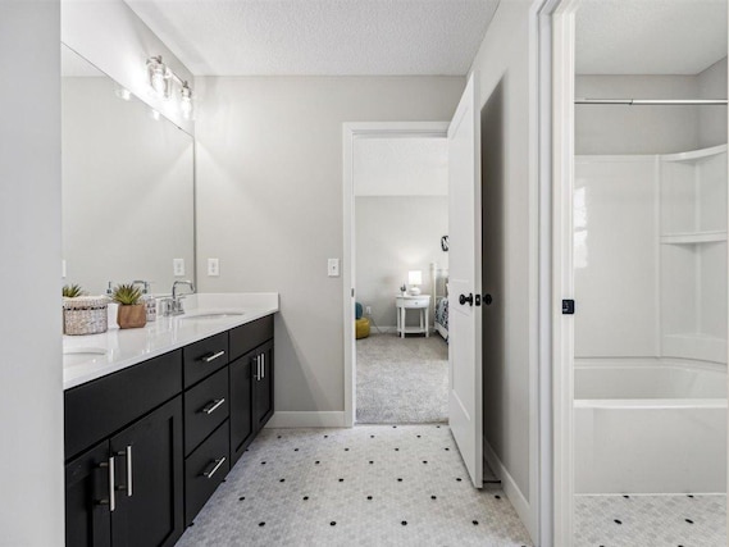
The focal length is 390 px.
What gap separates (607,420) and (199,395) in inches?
68.0

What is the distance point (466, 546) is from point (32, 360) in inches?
60.0

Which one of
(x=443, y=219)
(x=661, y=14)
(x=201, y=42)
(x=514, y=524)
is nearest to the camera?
(x=514, y=524)

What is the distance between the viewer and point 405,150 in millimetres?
4256

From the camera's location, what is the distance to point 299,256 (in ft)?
8.55

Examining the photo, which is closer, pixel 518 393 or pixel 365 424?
pixel 518 393

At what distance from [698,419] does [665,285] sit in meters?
1.11

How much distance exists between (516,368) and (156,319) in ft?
5.80

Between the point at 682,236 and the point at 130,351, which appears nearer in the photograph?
the point at 130,351

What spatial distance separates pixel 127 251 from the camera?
1.96 metres

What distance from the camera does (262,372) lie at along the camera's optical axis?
2305 mm

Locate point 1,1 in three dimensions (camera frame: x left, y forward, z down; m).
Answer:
(0.44, 0.48, -0.33)

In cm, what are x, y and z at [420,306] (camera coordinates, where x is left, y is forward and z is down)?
(-92, 621, 54)

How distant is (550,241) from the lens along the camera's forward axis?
1387 millimetres

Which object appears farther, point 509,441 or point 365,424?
point 365,424

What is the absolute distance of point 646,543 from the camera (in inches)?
54.8

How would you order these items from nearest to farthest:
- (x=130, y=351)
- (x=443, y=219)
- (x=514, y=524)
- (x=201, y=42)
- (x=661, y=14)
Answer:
(x=130, y=351), (x=514, y=524), (x=661, y=14), (x=201, y=42), (x=443, y=219)

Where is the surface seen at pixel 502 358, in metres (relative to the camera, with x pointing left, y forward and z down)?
(-0.68, 1.86, 0.41)

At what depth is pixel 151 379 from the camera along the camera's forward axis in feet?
3.84

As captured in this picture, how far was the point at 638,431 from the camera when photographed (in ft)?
5.47

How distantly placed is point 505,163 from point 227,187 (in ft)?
5.84

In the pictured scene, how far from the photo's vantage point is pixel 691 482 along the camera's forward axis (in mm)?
1656

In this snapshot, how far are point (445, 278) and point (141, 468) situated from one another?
5.91m
